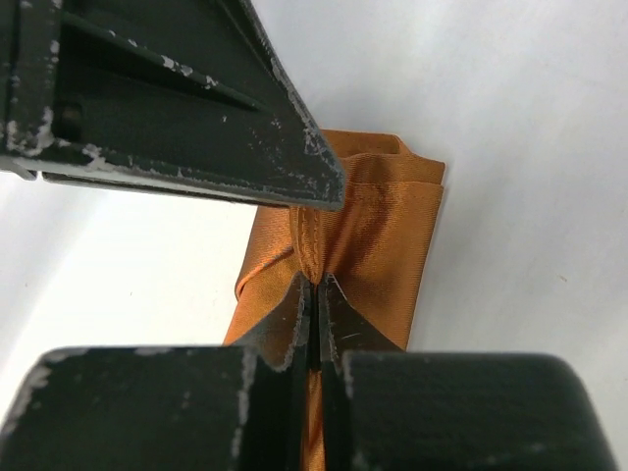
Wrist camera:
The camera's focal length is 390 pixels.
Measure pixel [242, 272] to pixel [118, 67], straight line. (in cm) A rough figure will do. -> 11 cm
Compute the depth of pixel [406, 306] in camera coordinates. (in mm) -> 153 mm
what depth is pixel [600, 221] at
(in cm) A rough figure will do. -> 14 cm
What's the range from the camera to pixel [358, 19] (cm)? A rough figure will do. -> 19 cm
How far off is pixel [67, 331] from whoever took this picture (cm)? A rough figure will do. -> 24 cm
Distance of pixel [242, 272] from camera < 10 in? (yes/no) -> Yes
